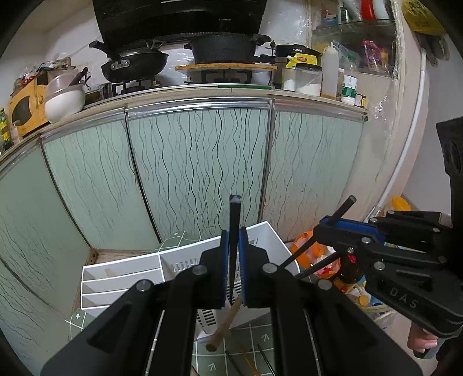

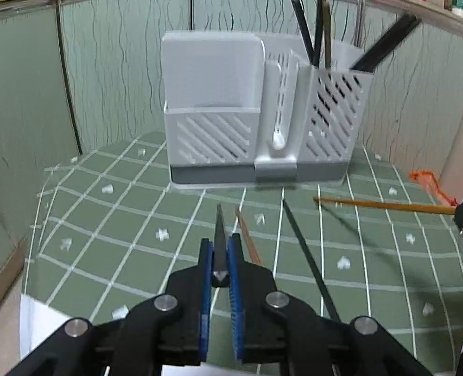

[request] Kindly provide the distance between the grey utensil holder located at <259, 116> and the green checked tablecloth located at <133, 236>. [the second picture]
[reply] about 188 millimeters
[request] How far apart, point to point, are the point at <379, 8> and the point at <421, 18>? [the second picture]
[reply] about 136 millimeters
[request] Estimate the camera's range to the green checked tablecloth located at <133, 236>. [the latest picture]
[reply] about 292 millimeters
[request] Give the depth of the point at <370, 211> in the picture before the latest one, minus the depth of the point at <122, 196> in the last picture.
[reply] 266 millimeters
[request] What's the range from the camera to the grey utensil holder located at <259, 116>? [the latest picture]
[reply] about 303 millimeters
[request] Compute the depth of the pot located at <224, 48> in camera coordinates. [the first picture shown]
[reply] about 534 millimeters
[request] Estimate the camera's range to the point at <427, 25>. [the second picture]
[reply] about 553 millimeters
